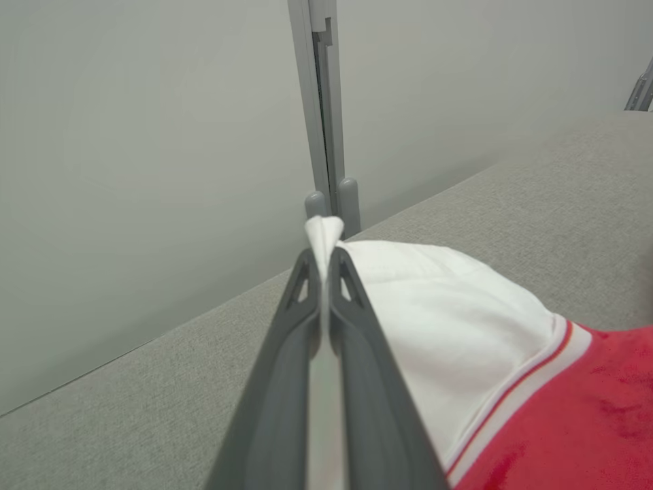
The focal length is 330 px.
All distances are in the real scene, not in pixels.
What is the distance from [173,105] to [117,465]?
0.289m

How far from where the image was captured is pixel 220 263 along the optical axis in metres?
0.436

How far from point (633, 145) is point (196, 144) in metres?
0.550

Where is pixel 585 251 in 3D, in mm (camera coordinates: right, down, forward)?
(228, 6, 281)

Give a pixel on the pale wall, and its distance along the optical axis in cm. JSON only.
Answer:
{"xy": [69, 170], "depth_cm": 29.8}

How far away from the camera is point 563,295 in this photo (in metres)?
0.249

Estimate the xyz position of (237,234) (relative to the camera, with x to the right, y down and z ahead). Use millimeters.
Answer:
(-114, -13, 429)

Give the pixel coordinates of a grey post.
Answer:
(324, 101)

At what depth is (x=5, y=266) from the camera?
0.312 meters

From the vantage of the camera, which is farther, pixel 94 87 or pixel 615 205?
pixel 615 205

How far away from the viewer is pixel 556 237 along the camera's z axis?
0.981 feet

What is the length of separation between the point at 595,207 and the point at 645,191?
0.073 metres

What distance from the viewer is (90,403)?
9.33 inches

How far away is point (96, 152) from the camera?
0.302m

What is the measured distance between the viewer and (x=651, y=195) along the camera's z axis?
33.1 centimetres

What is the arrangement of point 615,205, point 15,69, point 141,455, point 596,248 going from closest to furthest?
1. point 141,455
2. point 15,69
3. point 596,248
4. point 615,205

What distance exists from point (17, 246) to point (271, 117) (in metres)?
0.280

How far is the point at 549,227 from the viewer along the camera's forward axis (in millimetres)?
311

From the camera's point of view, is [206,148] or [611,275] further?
[206,148]
